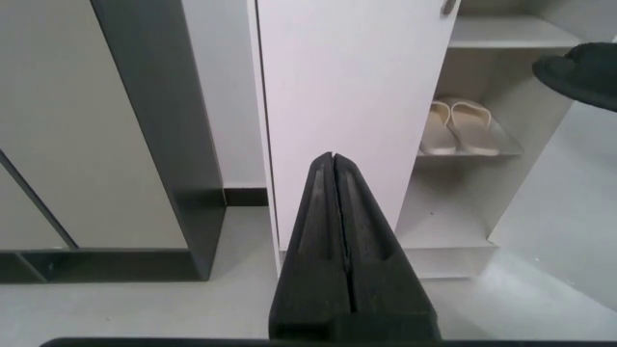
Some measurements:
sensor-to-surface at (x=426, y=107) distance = 46.4 centimeters
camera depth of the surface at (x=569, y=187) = 52.6 centimeters
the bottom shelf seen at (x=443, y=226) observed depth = 72.4 centimeters
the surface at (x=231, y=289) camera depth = 76.5 centimeters
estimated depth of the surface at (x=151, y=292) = 75.5 centimeters
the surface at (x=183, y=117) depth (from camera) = 62.0 centimeters
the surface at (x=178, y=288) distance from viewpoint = 76.4 centimeters
